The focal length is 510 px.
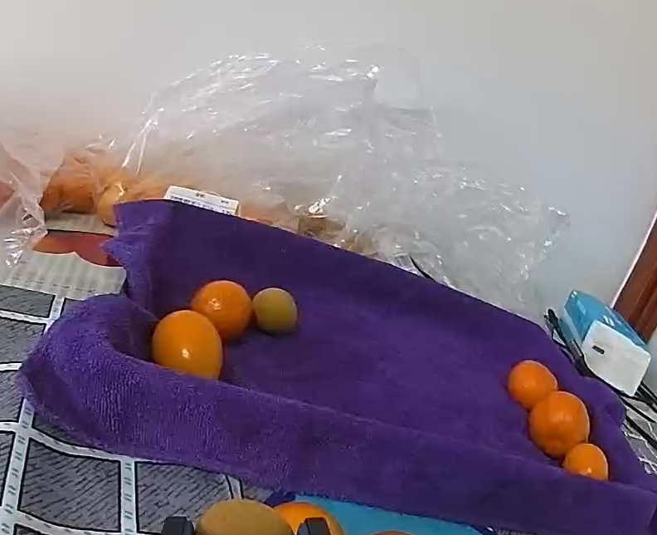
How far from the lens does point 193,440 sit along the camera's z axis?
0.17 meters

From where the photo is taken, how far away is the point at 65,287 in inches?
10.58

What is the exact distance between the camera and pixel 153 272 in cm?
25.3

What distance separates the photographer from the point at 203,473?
0.18 meters

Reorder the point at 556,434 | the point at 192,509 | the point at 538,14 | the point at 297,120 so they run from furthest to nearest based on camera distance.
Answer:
1. the point at 538,14
2. the point at 297,120
3. the point at 556,434
4. the point at 192,509

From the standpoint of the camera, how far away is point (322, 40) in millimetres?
459

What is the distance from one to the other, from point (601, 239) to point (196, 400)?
25.49 inches

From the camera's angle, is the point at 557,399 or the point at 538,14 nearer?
the point at 557,399

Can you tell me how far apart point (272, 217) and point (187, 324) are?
19.2cm

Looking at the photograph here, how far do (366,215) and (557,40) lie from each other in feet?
1.13

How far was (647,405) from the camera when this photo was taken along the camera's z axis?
53.5cm

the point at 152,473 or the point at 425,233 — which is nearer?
the point at 152,473

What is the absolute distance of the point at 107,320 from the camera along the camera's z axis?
0.598ft

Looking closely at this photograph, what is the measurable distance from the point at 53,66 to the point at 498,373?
1.496 feet

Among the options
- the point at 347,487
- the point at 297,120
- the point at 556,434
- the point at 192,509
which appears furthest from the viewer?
the point at 297,120

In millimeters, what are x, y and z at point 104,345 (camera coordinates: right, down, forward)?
(-79, 25, 167)

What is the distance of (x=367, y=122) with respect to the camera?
0.47m

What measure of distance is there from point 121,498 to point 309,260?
0.24m

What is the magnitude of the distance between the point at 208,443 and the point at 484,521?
0.14 meters

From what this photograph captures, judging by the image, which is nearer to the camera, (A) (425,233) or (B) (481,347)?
(B) (481,347)

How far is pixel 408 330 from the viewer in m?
0.38

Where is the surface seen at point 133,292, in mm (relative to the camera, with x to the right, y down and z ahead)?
(-88, 9, 219)

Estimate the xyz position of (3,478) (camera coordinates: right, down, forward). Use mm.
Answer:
(-107, 65, 132)
